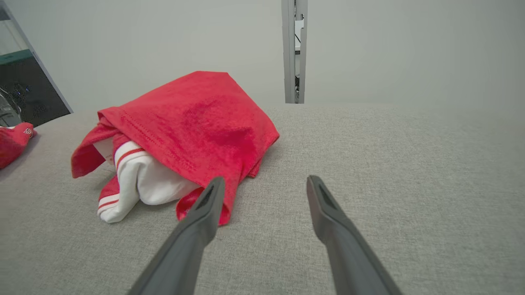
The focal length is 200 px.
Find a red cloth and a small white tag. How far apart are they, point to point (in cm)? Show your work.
Red cloth: at (195, 121), depth ~ 20.1 cm
Small white tag: at (103, 146), depth ~ 19.4 cm
Offset across the image ~ 9.2 cm
Depth offset = 20.1 - 19.4 = 0.7 cm
Distance = sqrt(offset across the image**2 + depth offset**2) = sqrt(9.2**2 + 0.7**2) = 9.2 cm
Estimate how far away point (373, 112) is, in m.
0.348
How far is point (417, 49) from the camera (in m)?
0.525
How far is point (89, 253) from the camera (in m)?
0.173
